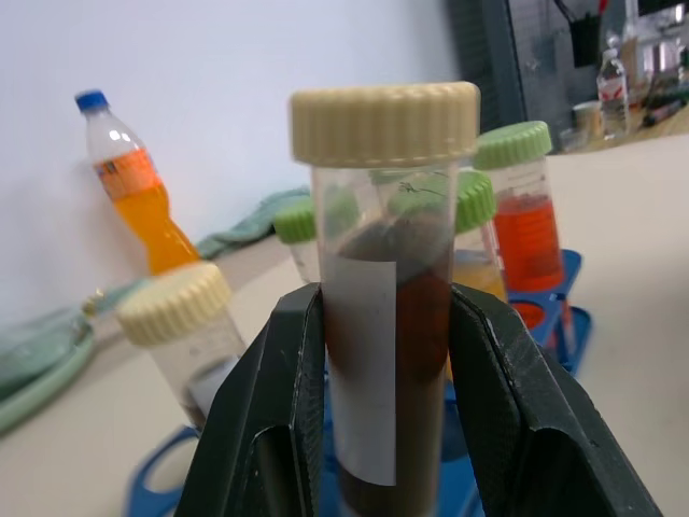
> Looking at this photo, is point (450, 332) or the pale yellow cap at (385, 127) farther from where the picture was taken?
Point (450, 332), by depth.
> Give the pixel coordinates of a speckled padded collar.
I can't see the speckled padded collar here.
